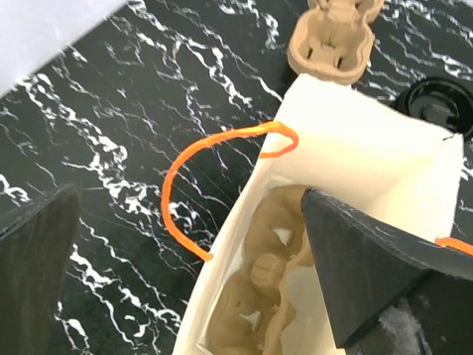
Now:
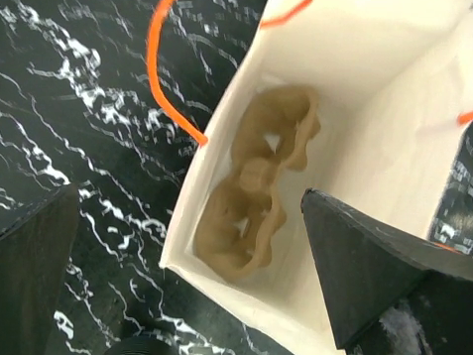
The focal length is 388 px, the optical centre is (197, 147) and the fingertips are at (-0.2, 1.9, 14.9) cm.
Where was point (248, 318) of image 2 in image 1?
out of view
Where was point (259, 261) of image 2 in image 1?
out of view
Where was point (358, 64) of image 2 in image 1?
[356, 175]
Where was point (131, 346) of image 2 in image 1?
out of view
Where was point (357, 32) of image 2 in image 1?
[351, 151]
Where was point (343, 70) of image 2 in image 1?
[344, 178]
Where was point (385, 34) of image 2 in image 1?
[374, 154]
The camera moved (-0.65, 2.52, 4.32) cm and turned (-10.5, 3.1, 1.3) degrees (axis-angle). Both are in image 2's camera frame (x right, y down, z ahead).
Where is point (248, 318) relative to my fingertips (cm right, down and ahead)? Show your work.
Same point in image 1: out of view, so can't triangulate
Depth by eye ≈ 18.8 cm
Right of the camera = (x − centre x) × depth ÷ focal length = (248 − 197) × 18.8 ÷ 388 = 2.5 cm
Down from the camera = (y − centre y) × depth ÷ focal length = (318 − 147) × 18.8 ÷ 388 = 8.3 cm
From the fingertips = (right, down, depth) − fingertips = (2.5, 8.3, 18.8) − (-0.2, 1.9, 14.9) = (2.7, 6.4, 3.9) cm
Is that point where the fingertips would close? no
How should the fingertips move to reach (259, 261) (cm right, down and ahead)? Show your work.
Same point in image 1: out of view, so can't triangulate
Depth by eye ≈ 36.0 cm
Right of the camera = (x − centre x) × depth ÷ focal length = (259 − 197) × 36.0 ÷ 388 = 5.8 cm
Down from the camera = (y − centre y) × depth ÷ focal length = (261 − 147) × 36.0 ÷ 388 = 10.6 cm
From the fingertips = (right, down, depth) − fingertips = (5.8, 10.6, 36.0) − (-0.2, 1.9, 14.9) = (6.0, 8.7, 21.1) cm
Is that point where the fingertips would close? no
